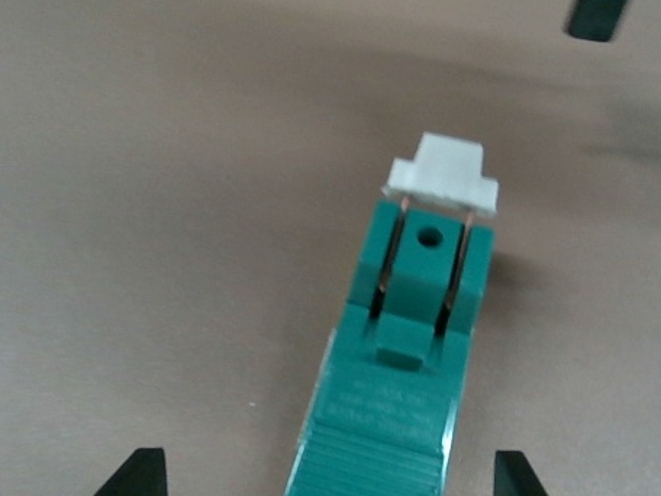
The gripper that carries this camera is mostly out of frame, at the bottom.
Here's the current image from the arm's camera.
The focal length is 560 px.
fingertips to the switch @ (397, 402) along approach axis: 0.9 centimetres.
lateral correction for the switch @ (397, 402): Right.
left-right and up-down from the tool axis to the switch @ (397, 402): Right by 2.0 centimetres; up by 2.1 centimetres.
